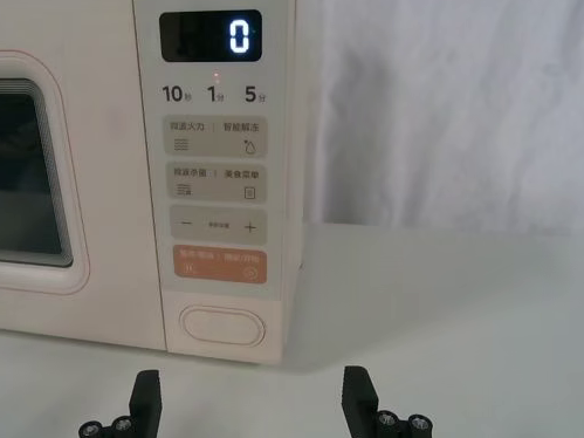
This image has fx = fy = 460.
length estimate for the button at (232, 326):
5.7 centimetres
